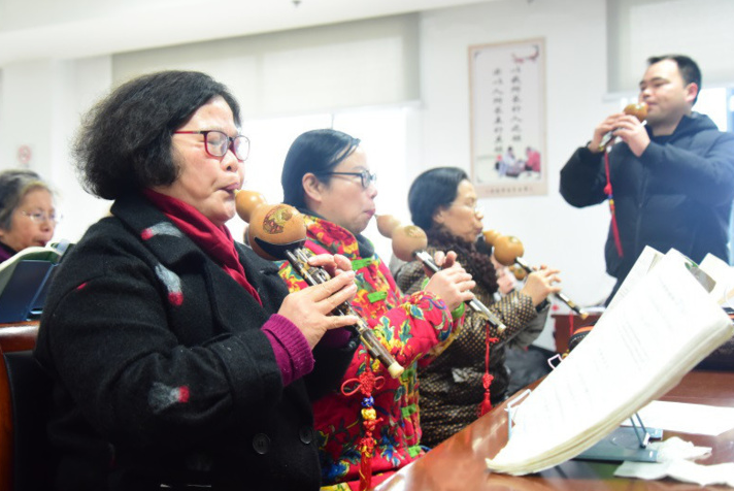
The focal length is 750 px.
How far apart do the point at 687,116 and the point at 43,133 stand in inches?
194

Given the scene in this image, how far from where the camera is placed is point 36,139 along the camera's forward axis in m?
5.94

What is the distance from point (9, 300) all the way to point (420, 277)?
1.13m

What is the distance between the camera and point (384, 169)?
520cm

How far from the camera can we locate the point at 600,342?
872mm

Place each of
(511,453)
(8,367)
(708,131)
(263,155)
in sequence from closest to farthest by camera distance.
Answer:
(511,453), (8,367), (708,131), (263,155)

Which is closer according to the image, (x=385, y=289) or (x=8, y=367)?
(x=8, y=367)

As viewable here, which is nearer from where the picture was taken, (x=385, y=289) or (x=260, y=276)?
(x=260, y=276)

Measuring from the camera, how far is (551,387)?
938 millimetres

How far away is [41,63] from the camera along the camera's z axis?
590 centimetres

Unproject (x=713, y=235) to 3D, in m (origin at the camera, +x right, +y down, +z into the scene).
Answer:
(1.15, -0.03, 2.53)

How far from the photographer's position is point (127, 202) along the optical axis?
115 cm

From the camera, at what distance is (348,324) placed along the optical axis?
1094 millimetres

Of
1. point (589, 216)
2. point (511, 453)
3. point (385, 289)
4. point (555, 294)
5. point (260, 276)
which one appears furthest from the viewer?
point (589, 216)

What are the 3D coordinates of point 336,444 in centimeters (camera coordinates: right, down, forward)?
(-6, 37, 139)

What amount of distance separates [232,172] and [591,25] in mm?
3934

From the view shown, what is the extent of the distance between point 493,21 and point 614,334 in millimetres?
4303

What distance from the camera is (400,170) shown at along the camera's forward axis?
17.0 ft

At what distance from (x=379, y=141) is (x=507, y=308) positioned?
3267 millimetres

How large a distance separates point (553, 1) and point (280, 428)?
4203mm

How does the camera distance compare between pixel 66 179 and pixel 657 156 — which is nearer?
pixel 657 156

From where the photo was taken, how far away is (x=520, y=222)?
476cm

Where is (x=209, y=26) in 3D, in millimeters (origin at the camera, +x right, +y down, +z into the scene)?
(-1116, -1555, 5280)
